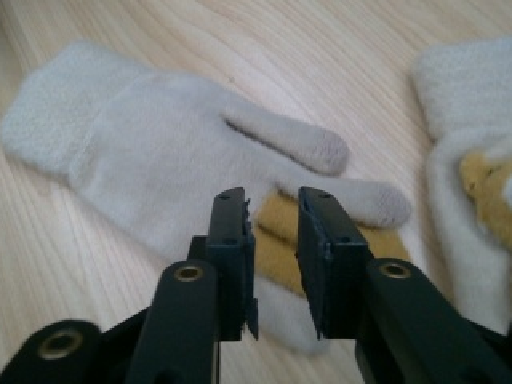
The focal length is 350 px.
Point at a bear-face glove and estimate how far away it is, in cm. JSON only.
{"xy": [152, 140], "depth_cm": 16.2}
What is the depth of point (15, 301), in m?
0.153
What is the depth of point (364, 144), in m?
0.175
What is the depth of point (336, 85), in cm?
18.9
